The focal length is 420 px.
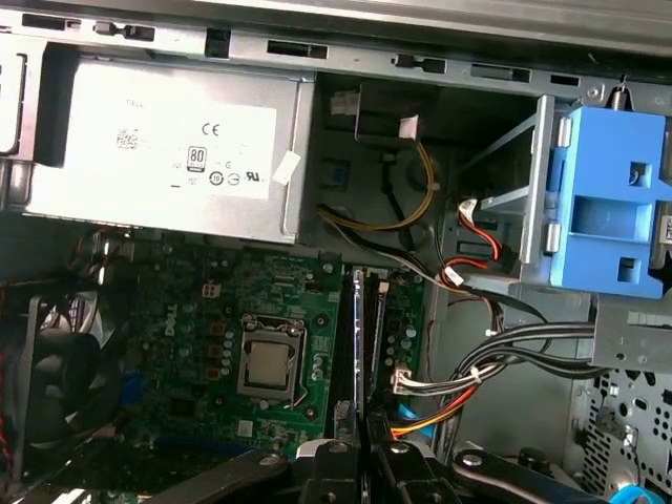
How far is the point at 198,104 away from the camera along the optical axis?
0.640ft

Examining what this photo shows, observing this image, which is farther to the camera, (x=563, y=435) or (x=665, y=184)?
(x=563, y=435)

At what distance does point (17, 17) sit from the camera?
0.610 ft

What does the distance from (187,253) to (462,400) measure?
0.237 m

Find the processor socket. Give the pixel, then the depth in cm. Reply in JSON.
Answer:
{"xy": [270, 362], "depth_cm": 33.2}

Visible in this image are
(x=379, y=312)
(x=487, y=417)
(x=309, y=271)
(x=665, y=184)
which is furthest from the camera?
(x=487, y=417)

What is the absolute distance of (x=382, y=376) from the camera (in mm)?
328

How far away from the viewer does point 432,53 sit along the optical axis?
0.184m

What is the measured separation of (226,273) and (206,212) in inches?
5.84

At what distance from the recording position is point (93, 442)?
0.312 m

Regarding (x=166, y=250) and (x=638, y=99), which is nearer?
(x=638, y=99)

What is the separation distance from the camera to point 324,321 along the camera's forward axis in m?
0.337

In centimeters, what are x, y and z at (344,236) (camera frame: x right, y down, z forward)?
(0.8, -1.6, 32.8)

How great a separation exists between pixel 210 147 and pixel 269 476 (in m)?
0.146

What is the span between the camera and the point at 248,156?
0.195 metres

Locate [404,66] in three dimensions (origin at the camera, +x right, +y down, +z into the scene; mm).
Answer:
(31, -85, 185)

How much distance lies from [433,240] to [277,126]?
193 millimetres

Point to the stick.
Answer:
[357, 336]

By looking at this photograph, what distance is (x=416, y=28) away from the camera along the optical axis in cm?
18.0
